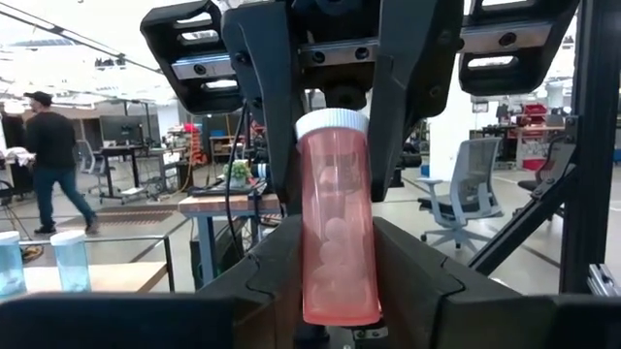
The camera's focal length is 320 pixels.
the orange-red bottle physical width: 2.2 cm.
the orange-red bottle maximum length: 7.0 cm.
depth of the orange-red bottle: 9.0 cm.
